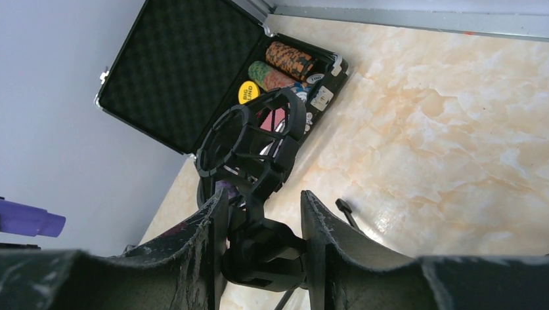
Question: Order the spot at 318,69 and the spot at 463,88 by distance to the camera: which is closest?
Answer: The nearer one is the spot at 463,88.

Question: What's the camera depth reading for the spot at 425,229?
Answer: Close to 26.2 cm.

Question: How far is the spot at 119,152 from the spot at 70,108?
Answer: Roughly 13.5 cm.

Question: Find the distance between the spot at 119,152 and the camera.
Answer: Around 66.5 cm.

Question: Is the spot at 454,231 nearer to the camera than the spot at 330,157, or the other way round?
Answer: Going with the spot at 454,231.

